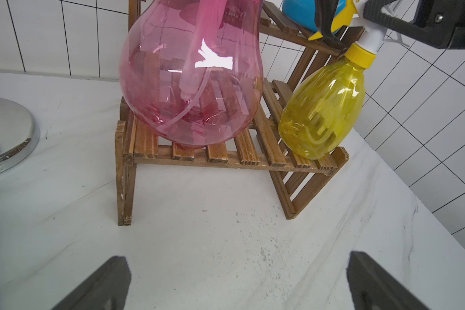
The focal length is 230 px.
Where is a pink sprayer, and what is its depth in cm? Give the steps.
Pixel: (192, 64)
Endpoints: (129, 32), (258, 43)
Size in the image = √((258 - 129)² + (43 - 32)²) = 129 px
True size ≈ 11.4 cm
Distance = focal length · true size / size in the image = 230 · 11.4 / 129 = 20.3 cm
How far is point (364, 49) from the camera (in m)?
0.242
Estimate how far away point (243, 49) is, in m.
0.195
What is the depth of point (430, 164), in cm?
62.2
